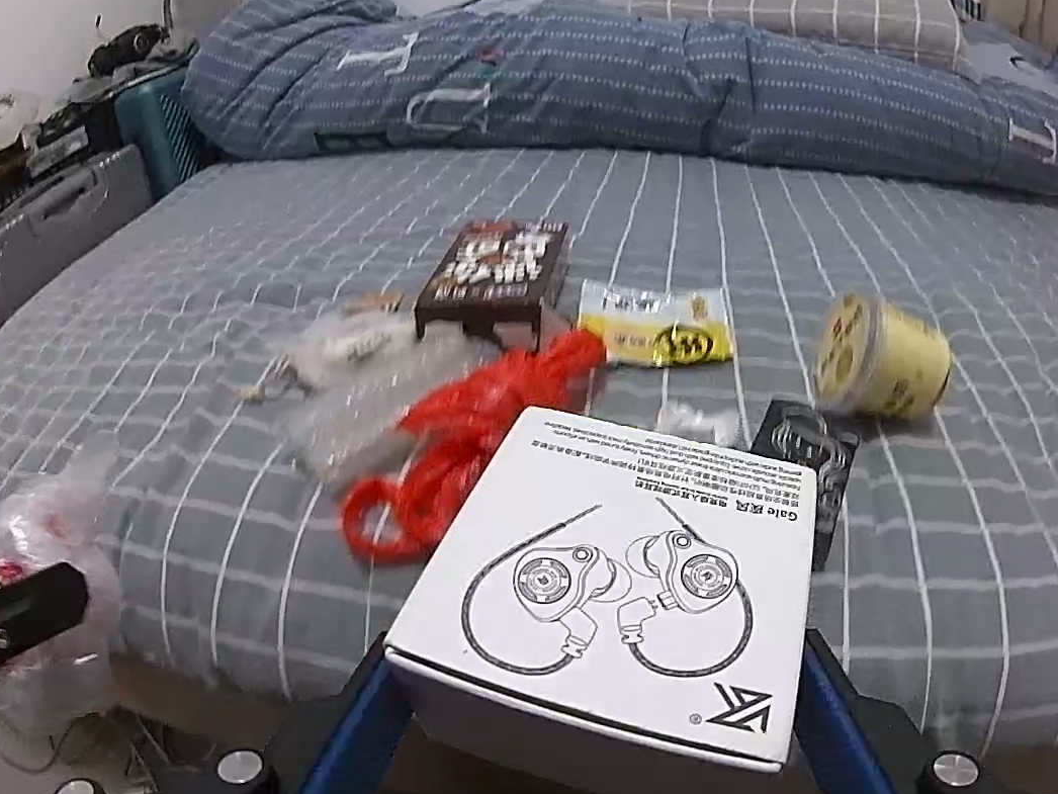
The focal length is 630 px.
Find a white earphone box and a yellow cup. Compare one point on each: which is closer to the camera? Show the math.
White earphone box: at (602, 623), depth ~ 10.4 cm
Yellow cup: at (883, 363), depth ~ 33.9 cm
Comparison: 10.4 < 33.9
Closer: white earphone box
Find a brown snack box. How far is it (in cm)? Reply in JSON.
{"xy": [496, 281], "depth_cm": 42.2}
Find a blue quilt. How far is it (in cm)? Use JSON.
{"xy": [316, 66], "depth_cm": 85.7}
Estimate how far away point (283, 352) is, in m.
0.396
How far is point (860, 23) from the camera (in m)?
0.767
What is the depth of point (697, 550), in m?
0.115
